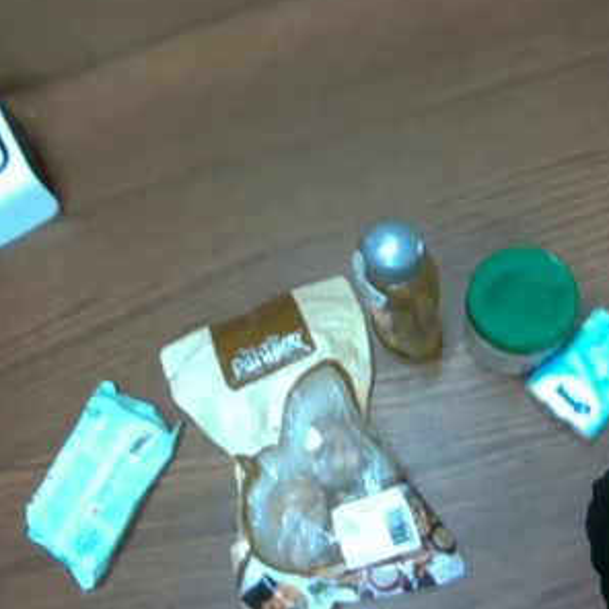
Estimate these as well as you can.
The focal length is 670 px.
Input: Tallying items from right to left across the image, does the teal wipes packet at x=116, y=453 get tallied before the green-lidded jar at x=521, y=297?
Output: No
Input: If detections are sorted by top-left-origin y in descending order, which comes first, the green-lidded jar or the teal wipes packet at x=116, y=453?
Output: The teal wipes packet
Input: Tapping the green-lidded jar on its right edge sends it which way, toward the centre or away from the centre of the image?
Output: Toward the centre
